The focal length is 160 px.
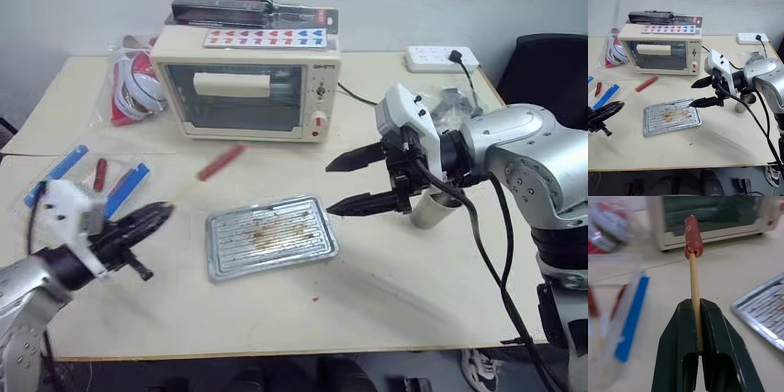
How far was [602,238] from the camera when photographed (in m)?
0.358

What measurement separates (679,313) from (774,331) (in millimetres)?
208

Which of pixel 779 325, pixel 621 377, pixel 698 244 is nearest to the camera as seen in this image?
pixel 698 244

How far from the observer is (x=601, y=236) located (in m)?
0.357

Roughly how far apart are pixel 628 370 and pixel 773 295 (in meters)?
0.261

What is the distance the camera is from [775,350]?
21.6cm

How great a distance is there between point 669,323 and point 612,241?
0.365 metres

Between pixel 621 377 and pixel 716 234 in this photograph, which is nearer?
pixel 621 377

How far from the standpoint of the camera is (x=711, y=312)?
0.076m

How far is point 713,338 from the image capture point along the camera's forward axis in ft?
0.208

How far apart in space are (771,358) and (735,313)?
0.272ft

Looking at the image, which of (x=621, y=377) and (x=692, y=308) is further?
(x=621, y=377)

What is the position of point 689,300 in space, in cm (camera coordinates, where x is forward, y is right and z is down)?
(9.1, 0.2, 0.4)

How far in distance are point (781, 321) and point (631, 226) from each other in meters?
0.367

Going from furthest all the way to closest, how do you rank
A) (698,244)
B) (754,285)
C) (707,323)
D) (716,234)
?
1. (716,234)
2. (754,285)
3. (698,244)
4. (707,323)

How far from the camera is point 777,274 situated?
337 millimetres

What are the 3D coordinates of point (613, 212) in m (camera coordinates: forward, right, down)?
(0.389, -0.178, -0.199)

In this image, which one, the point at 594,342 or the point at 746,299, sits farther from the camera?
the point at 746,299

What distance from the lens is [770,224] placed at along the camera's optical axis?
0.412 metres

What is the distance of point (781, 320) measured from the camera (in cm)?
24.6

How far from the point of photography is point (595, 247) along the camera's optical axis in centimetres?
36.0

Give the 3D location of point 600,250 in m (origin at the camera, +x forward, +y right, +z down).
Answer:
(0.368, -0.199, -0.101)

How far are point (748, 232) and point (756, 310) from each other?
0.797 feet
